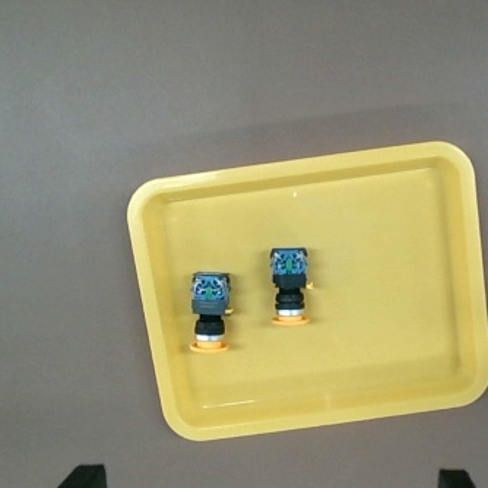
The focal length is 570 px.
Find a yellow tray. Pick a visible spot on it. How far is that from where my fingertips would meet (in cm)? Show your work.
Where the fingertips would meet: at (279, 482), depth ≈ 16.4 cm
Yellow tray: at (431, 363), depth ≈ 59.4 cm
Forward = object depth - fingertip depth = 59.4 - 16.4 = 43.0 cm
Right of the fingertips ≈ 13.2 cm
Down from the fingertips ≈ 3.1 cm
Straight-line distance = √(forward² + right² + down²) = √(43.0² + 13.2² + 3.1²) = 45.1 cm
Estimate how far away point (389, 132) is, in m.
0.557
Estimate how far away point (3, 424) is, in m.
0.597
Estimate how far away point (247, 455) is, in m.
0.605
